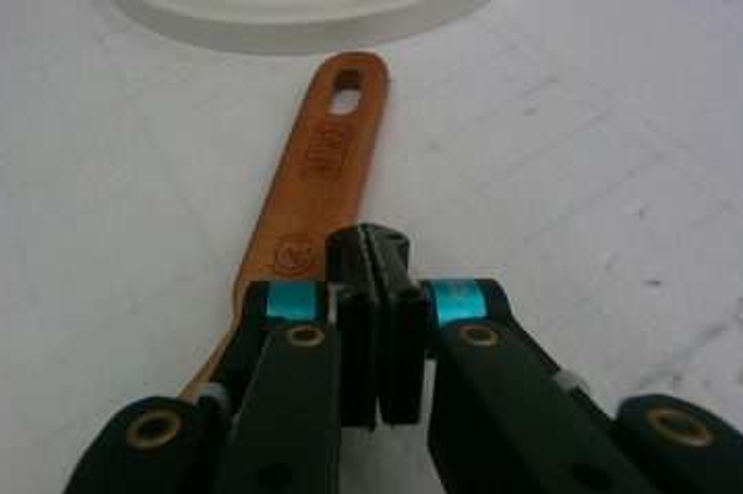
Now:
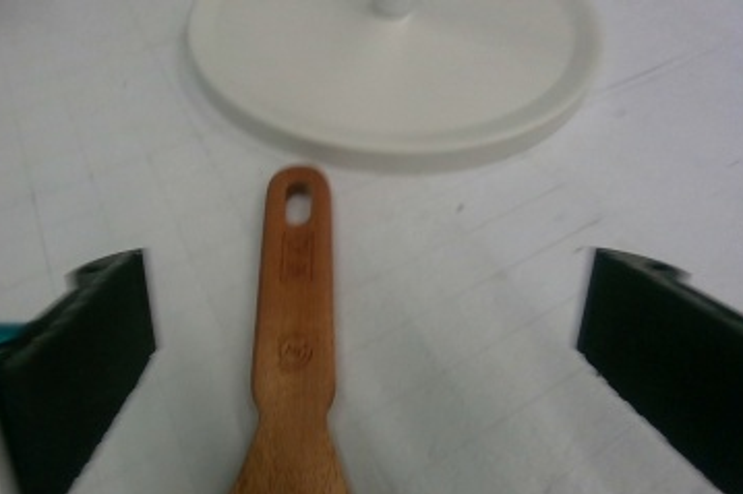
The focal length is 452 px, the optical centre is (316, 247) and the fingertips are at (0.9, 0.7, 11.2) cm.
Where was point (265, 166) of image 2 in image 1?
[170, 61]
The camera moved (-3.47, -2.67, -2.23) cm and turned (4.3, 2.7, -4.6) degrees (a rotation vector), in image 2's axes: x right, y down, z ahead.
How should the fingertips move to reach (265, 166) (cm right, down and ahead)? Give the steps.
Same point in image 1: (170, 61)
Lens distortion: small
Without the rotation = (170, 61) rotated by (-4.3, -2.7, 4.6) degrees = (165, 85)
Disparity in x = 165 − 265 = -100 px
Pixels from centre = 165 − 316 = -151 px
Depth = (focal length × move right − pixels from centre × move ahead) ÷ disparity = (452 × (-3.47) − (-151) × (-2.23)) ÷ (-100) = (-1568.44 − 336.73) ÷ (-100) = -1905.17 ÷ (-100) = 19.1 cm
Right of the camera = (x − centre x) × depth ÷ focal length = (265 − 316) × 19.1 ÷ 452 = -2.2 cm
Down from the camera = (y − centre y) × depth ÷ focal length = (166 − 247) × 19.1 ÷ 452 = -3.4 cm
Offset = (right, down, depth) − fingertips = (-2.2, -3.4, 19.1) − (0.9, 0.7, 11.2) = (-3.1, -4.1, 7.9) cm
Is that point where the fingertips would close? no
